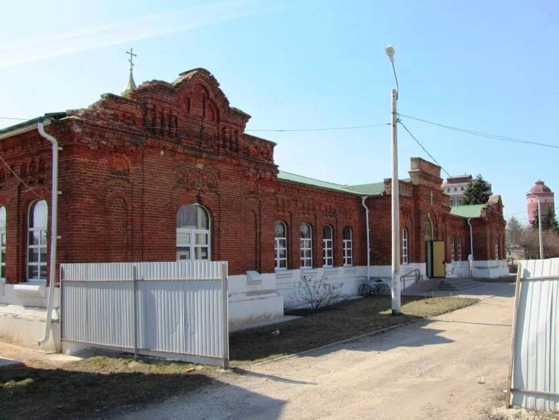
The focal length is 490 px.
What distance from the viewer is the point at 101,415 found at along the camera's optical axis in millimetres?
6152

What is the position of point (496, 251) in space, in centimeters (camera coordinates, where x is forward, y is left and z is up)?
(3950, -1766, -334)

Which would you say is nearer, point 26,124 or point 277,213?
point 26,124

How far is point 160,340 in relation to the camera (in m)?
8.77

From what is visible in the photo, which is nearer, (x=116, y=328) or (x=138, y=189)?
(x=116, y=328)

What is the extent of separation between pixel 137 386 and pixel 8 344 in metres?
5.57

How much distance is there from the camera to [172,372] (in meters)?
8.18

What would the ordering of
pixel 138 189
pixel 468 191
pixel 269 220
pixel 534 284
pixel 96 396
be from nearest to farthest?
pixel 534 284, pixel 96 396, pixel 138 189, pixel 269 220, pixel 468 191

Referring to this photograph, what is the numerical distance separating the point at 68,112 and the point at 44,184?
1.86 m

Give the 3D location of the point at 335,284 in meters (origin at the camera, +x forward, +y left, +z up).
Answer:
(21.39, -2.44, -3.25)

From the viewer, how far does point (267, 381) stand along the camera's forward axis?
7.64m

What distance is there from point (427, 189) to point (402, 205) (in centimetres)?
294

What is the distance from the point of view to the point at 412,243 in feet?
85.0

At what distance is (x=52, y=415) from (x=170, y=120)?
764cm

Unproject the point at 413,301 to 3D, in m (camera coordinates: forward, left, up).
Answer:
(19.20, -5.31, -3.62)

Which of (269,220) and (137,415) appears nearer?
(137,415)

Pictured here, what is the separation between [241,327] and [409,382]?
6.40 meters

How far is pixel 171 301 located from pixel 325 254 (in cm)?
1382

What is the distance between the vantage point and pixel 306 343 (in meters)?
10.7

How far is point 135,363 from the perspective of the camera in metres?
8.98

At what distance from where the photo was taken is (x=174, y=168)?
12.2m

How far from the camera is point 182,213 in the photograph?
12656mm

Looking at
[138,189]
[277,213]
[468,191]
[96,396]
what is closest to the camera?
[96,396]
